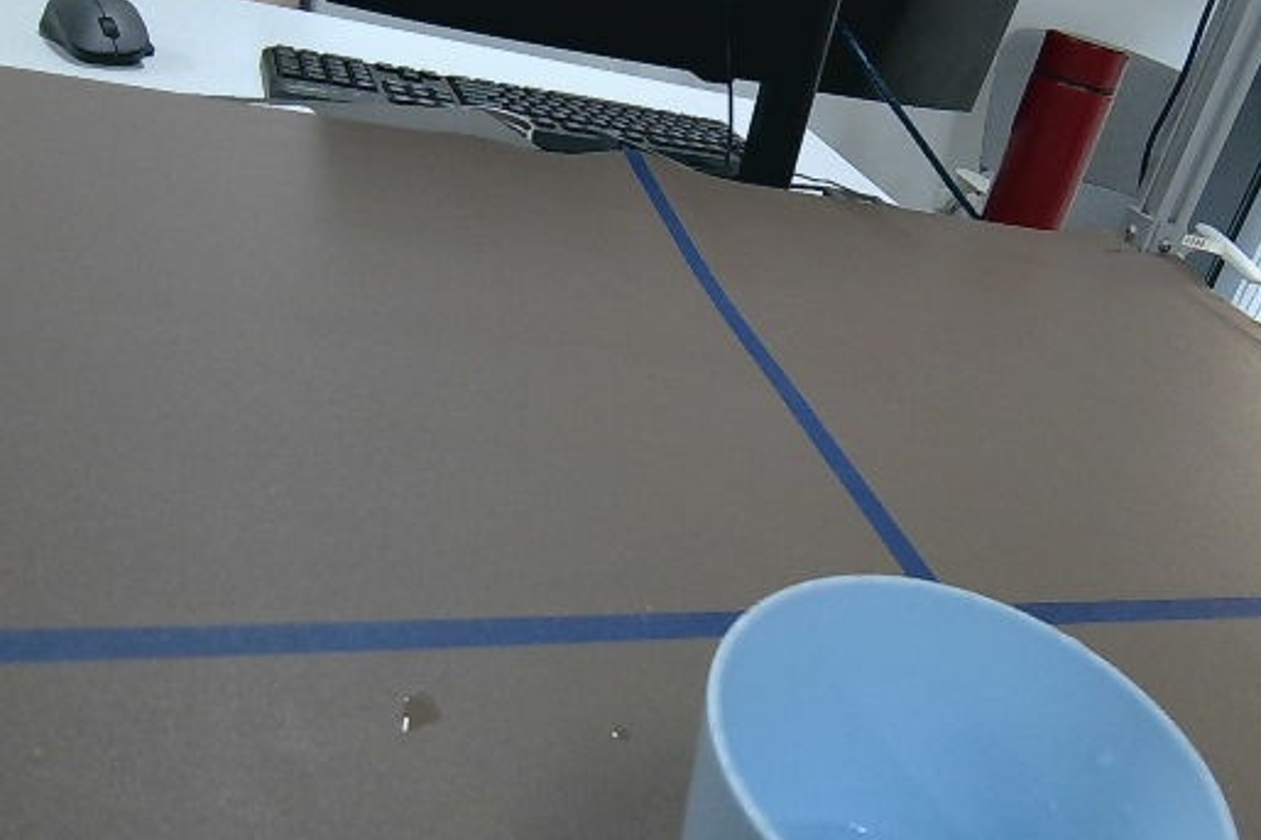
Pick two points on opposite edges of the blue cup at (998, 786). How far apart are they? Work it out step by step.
Real size ≈ 7.7 cm
Edges: (691, 786), (1215, 786)
Size in pixels = 1215 − 691 = 524 px
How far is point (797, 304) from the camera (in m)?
0.532
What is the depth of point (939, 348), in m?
0.531
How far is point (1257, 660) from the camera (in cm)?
36.7
